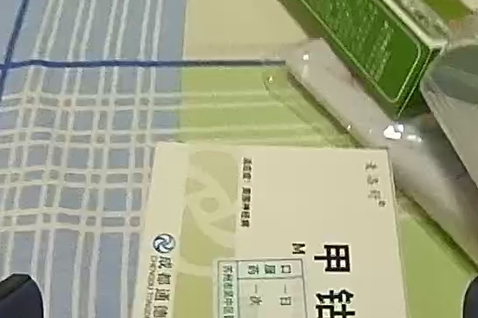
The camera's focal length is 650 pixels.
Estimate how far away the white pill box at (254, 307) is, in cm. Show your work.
Actual span ≈ 6.7 cm
Edges: (134, 307), (405, 309)
Span in the image = √((405 - 134)² + (309 - 307)²) = 271 px
Depth = focal length × actual span / span in the image = 650 × 6.7 / 271 = 16.1 cm
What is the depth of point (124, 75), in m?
0.242
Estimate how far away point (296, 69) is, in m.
0.236
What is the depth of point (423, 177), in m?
0.196
